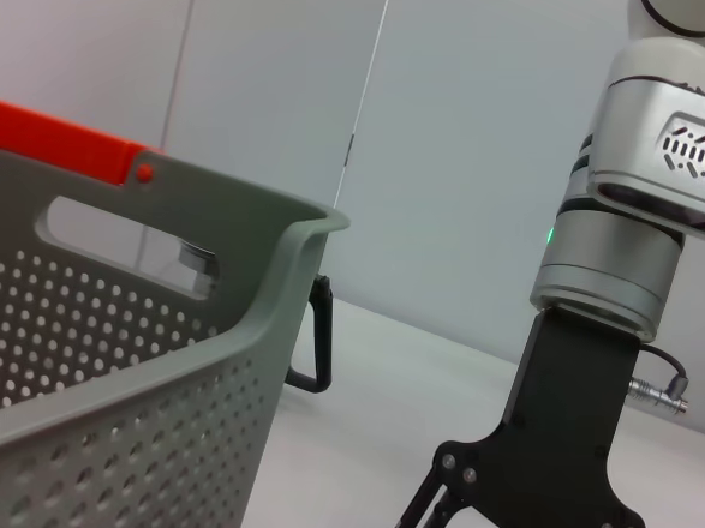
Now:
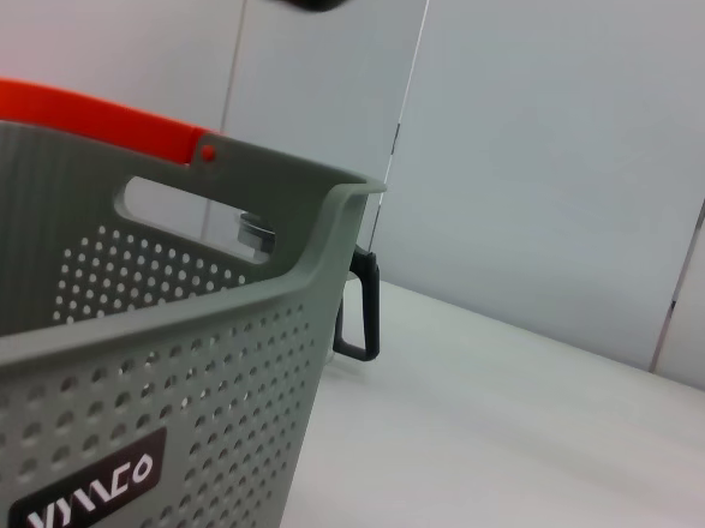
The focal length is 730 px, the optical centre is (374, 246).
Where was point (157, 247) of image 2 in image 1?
[84, 277]
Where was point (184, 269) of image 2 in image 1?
[114, 302]
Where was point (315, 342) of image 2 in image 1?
[264, 398]
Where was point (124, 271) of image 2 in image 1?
[45, 303]
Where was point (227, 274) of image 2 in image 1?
[164, 310]
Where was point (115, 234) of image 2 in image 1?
[36, 261]
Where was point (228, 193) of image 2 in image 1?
[168, 219]
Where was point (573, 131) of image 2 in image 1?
[531, 148]
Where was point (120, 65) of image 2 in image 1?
[49, 67]
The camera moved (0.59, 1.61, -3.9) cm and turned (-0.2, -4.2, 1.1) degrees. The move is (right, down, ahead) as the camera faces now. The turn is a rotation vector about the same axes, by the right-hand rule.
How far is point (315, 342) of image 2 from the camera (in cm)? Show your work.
In image 1: (264, 398)
Lens distortion: small
Without the rotation = (264, 398) rotated by (0.2, 4.2, -1.1) degrees = (321, 396)
Shift in y = 396 - 342 = 54 px
Pixels from centre = 396 - 246 = 150 px
Depth = (focal length * move down - pixels from centre * move ahead) / shift = (730 * 1.61 - 150 * (-3.9)) / 54 = (1175.3 - (-585)) / 54 = 1760.3 / 54 = 32.6 cm
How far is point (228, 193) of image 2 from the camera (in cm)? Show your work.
In image 1: (168, 219)
Lens distortion: small
Without the rotation = (168, 219) rotated by (0.2, 4.2, -1.1) degrees = (224, 220)
Shift in y = 220 - 193 = 27 px
Pixels from centre = 220 - 246 = -26 px
Depth = (focal length * move down - pixels from centre * move ahead) / shift = (730 * 1.61 - (-26) * (-3.9)) / 27 = (1175.3 - 101.4) / 27 = 1073.9 / 27 = 39.8 cm
